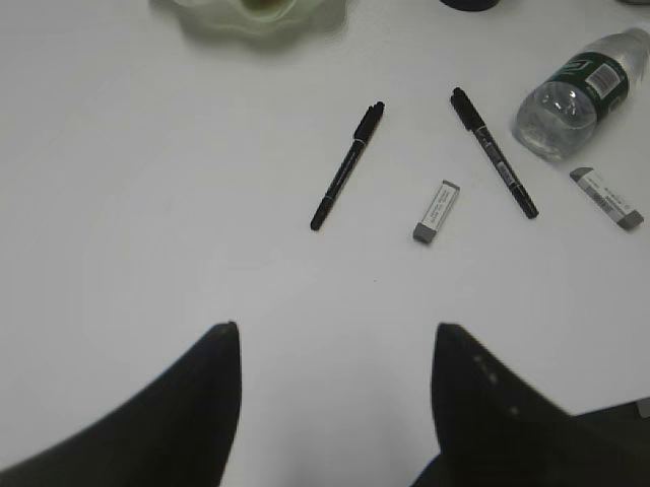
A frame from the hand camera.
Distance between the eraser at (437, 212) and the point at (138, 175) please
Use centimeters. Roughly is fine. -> around 24 cm
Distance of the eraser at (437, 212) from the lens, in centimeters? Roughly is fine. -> around 39 cm
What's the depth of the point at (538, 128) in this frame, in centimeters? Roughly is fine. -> around 42 cm
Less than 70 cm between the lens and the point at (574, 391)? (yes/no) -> yes
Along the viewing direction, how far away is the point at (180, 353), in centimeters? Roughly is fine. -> around 33 cm
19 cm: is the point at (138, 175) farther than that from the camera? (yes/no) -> yes
